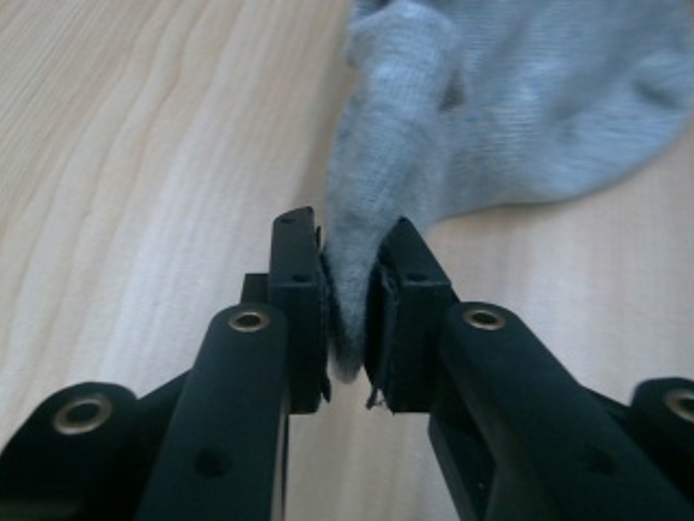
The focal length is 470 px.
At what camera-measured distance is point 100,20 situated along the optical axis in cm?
22.0

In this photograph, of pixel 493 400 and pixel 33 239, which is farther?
pixel 33 239

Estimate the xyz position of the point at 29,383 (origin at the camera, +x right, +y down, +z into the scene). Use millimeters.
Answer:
(-98, 38, 136)

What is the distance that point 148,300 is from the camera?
14.8cm

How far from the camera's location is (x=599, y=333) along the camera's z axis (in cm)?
13.9

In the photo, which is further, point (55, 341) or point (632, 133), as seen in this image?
point (632, 133)

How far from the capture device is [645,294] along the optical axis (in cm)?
14.5

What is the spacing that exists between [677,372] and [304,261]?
11.1cm

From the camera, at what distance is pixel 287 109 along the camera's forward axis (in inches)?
7.31

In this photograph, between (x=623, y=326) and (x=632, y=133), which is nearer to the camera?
(x=623, y=326)

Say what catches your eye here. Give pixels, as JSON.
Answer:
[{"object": "sock", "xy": [517, 98]}]

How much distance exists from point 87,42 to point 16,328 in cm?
14.4

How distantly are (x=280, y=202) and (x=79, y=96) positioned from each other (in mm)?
111

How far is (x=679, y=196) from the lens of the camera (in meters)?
0.16

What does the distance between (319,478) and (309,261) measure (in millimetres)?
67

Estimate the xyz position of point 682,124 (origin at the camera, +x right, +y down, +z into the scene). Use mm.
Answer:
(115, -47, 173)

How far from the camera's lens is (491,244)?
154 mm

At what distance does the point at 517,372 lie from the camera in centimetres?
6.5
